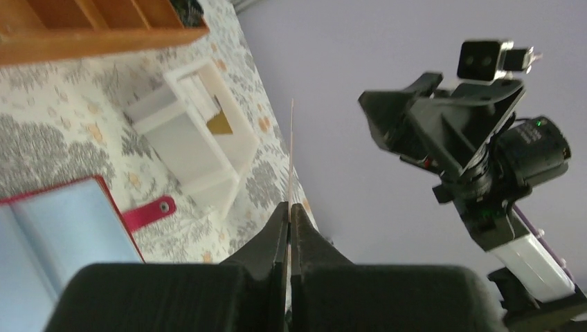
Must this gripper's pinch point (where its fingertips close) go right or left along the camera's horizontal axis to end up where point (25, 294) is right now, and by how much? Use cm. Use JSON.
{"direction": "left", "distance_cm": 17.2}

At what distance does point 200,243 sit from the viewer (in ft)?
1.212

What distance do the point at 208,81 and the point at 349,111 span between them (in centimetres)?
49.1

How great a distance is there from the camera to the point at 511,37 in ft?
2.254

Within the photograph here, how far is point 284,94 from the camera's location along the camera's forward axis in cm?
84.4

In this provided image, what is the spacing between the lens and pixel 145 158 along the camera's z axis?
33.8cm

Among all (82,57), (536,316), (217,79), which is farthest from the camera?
(536,316)

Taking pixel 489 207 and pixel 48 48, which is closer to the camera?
pixel 48 48

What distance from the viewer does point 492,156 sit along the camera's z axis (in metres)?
0.328

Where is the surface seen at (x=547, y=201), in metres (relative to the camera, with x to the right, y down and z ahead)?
(0.604, 0.078, 0.703)

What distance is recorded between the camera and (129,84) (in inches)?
13.96

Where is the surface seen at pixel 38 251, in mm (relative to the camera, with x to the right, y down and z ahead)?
(-179, 57, 205)

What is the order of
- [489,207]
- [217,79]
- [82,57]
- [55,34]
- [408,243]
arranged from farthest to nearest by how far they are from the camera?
1. [408,243]
2. [217,79]
3. [489,207]
4. [82,57]
5. [55,34]

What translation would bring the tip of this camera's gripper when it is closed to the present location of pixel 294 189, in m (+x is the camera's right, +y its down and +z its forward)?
(0.001, 0.033, 0.598)

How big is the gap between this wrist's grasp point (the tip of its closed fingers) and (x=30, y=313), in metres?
0.188

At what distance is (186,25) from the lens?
438 millimetres

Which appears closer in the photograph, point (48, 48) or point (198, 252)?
point (48, 48)

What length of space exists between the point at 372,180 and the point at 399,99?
54.2 centimetres

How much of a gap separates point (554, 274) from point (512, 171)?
21.4cm

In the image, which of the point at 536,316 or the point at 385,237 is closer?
the point at 536,316

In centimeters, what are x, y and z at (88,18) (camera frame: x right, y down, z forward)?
(-18.8, -13.8, 26.9)

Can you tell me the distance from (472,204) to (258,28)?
0.738 m

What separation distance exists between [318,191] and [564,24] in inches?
26.92

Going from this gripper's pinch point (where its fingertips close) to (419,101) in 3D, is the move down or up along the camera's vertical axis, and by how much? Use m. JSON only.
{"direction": "up", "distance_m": 0.070}

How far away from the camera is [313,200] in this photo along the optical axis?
2.825ft

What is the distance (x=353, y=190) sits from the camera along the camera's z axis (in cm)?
82.9

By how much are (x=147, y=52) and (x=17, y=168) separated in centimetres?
24.8
